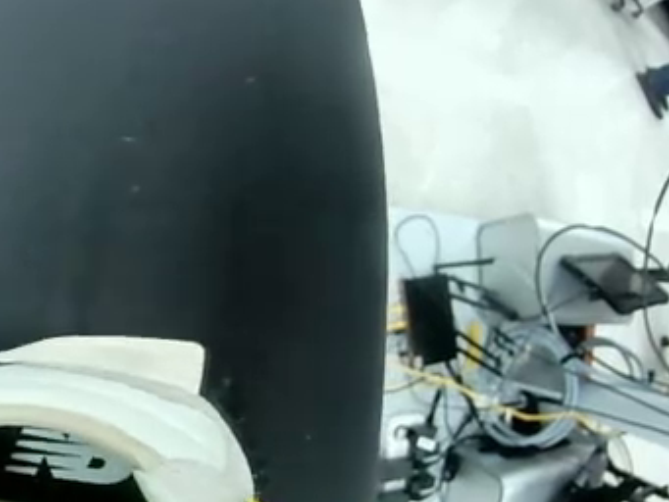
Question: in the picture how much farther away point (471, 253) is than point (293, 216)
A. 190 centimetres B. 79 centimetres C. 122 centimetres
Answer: B

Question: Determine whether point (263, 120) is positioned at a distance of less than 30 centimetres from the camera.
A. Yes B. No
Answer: A

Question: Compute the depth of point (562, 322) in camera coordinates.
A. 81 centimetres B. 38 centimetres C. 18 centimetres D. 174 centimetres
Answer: A

